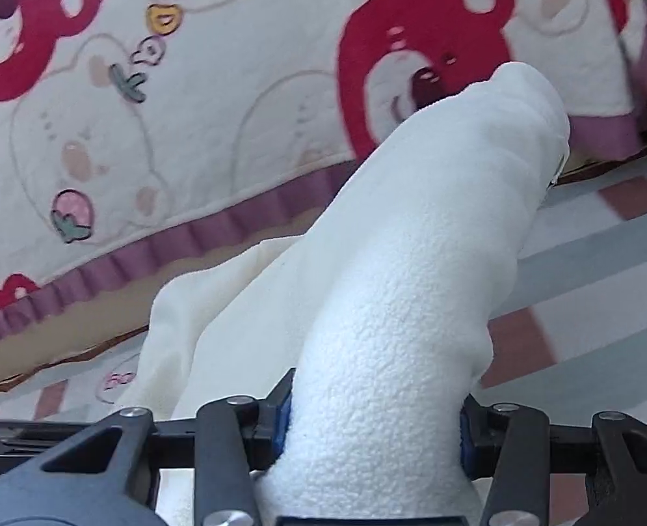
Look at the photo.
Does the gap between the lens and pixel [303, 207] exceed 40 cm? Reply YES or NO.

YES.

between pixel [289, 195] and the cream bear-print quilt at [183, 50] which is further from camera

Pixel [289, 195].

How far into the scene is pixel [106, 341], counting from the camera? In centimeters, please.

63.8 cm.

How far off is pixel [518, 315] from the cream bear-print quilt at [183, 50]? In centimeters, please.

40.8 cm.

